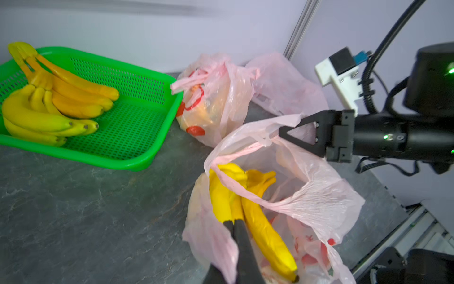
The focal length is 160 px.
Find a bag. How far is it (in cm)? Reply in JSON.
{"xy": [215, 83], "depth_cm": 40.4}
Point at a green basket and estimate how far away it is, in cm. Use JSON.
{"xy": [123, 146], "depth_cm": 39.6}
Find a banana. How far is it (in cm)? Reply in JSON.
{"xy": [46, 139], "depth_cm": 31.4}
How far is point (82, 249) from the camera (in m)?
0.282
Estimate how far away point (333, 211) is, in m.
0.194
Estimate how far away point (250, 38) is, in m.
0.661
